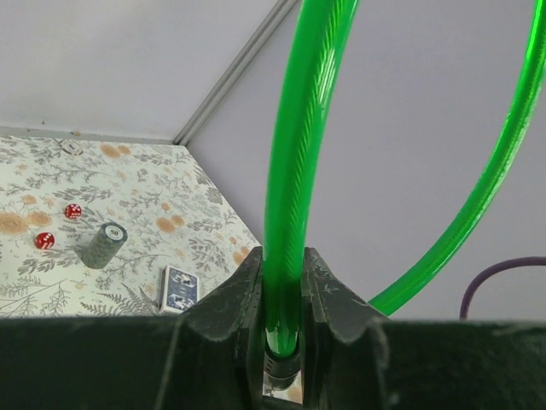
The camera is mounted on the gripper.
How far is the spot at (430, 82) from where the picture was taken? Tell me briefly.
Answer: Depth: 721mm.
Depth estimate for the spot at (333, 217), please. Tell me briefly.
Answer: Approximately 851mm.
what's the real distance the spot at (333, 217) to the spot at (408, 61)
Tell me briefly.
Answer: It's about 368mm.
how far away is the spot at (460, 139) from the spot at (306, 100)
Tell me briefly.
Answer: Straight line: 730mm.
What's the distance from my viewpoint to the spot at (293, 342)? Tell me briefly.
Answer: 116mm, roughly.
